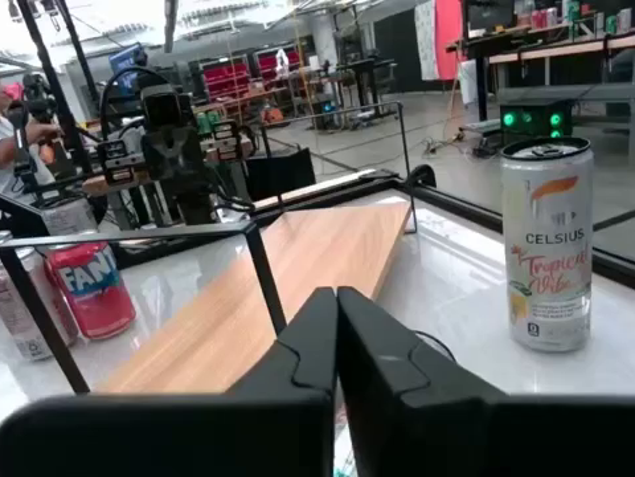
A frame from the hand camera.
The distance from the camera to pixel (552, 27) exceeds that to pixel (385, 183) by 262.8 cm.
Pixel (524, 101) sits 349.7 cm from the camera.
In camera coordinates, pixel (360, 313) has a depth of 8.6 cm.
Relative to the camera, pixel (213, 378) sits at a depth of 31.1 cm.
Seen from the camera, pixel (203, 198) lies at a depth of 71.8 cm.
The distance from the camera to pixel (185, 40) is 411.7 cm.
